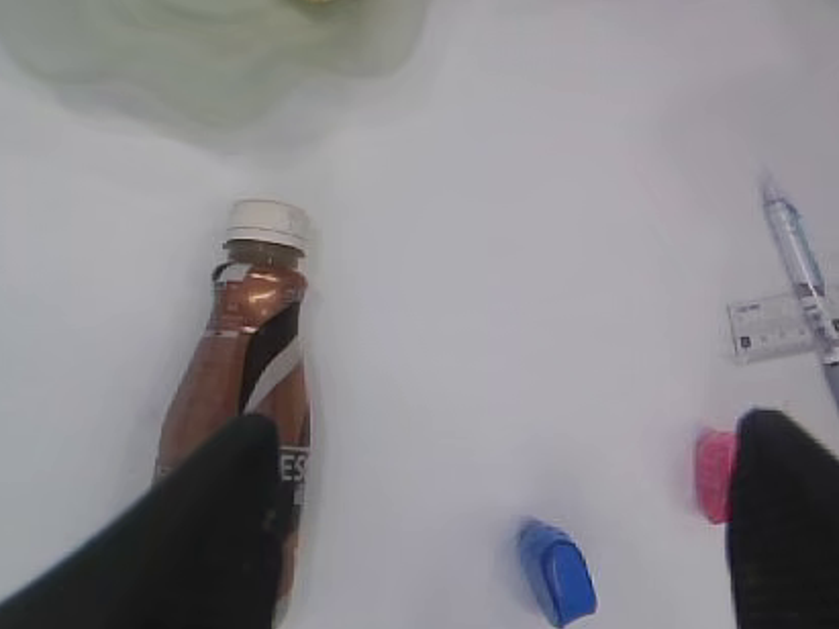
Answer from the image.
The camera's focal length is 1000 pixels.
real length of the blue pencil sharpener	0.047 m.
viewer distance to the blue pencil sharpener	0.411 m.
